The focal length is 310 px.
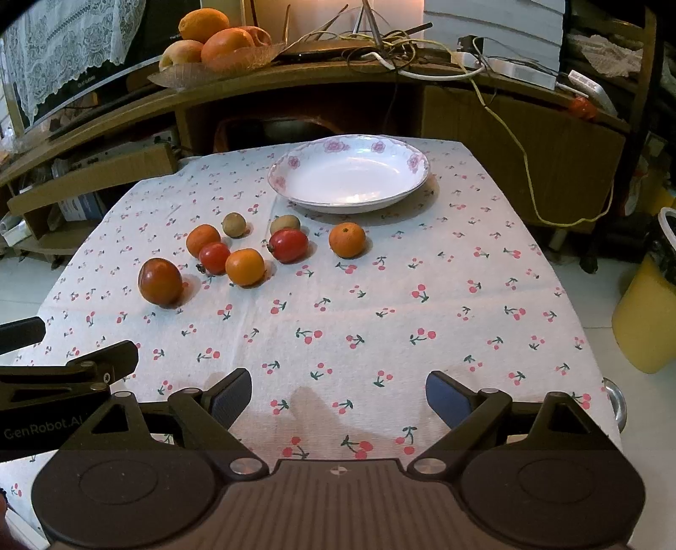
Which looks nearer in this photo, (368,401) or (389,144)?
(368,401)

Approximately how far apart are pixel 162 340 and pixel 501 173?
567mm

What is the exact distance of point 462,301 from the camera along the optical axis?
23.2 centimetres

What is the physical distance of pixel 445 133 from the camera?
447 mm

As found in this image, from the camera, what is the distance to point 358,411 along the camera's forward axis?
0.183 m

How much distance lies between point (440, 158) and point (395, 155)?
82 mm

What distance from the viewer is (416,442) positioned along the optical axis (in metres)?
0.165

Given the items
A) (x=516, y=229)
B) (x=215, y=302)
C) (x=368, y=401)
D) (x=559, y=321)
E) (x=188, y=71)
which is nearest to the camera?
(x=368, y=401)

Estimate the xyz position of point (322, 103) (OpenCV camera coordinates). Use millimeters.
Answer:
(-34, -352, 491)

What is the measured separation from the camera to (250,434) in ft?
0.575

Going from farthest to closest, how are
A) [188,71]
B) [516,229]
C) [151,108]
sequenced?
[151,108], [188,71], [516,229]

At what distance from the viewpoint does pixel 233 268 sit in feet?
0.822

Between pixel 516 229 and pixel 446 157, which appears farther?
pixel 446 157

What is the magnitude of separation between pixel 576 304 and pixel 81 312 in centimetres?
87.4

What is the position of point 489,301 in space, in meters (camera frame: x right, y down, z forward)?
(0.117, 0.003, 0.228)

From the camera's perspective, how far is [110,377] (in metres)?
0.116

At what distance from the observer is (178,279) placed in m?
0.247

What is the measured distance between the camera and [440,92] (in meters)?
0.397

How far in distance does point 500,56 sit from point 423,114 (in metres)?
0.295

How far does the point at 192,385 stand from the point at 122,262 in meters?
0.208

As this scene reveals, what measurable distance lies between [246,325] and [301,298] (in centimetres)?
4.8

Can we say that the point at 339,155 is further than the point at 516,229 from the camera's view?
Yes

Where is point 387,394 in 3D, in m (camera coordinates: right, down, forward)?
(0.029, 0.061, 0.189)
